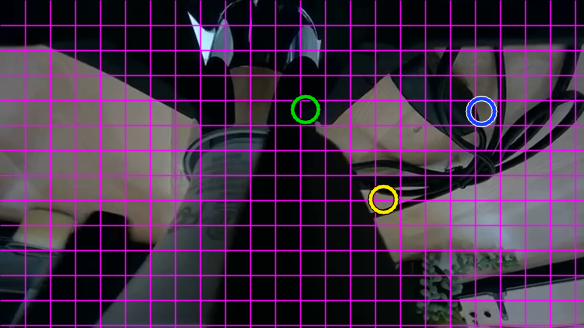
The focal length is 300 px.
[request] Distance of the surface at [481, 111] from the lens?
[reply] approx. 16.7 cm
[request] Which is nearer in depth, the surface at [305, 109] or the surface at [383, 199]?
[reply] the surface at [305, 109]
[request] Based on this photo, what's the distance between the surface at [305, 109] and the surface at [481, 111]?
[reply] approx. 13.6 cm
